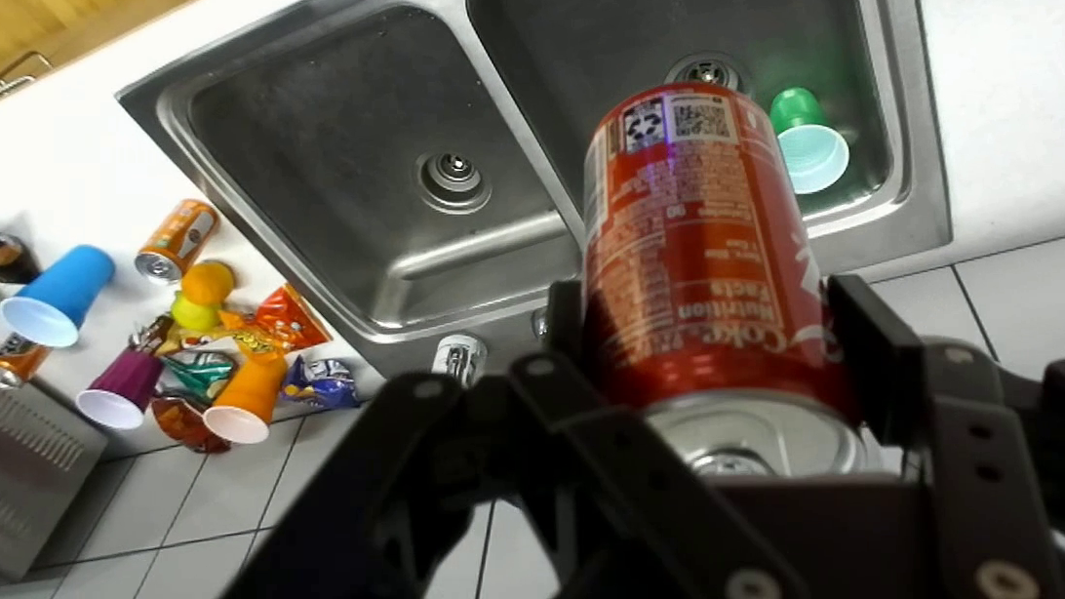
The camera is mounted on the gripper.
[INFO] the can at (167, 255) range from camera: 86.1 cm
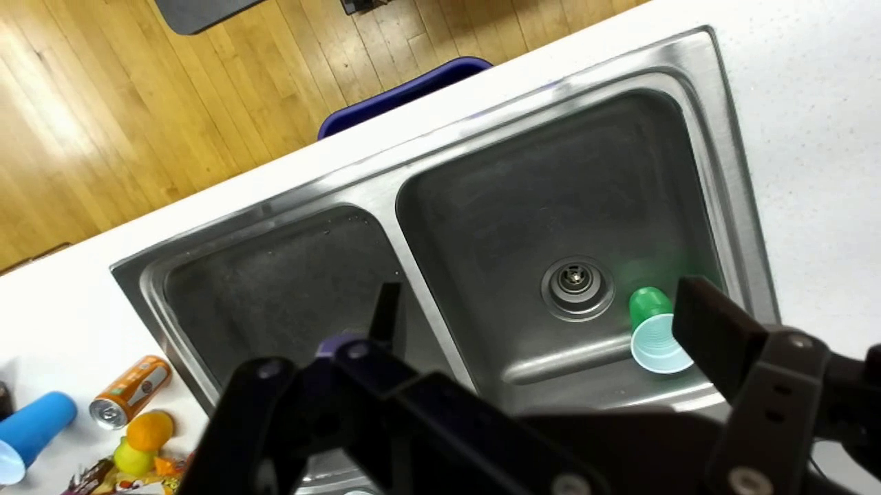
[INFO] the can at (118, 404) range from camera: 69.1 cm
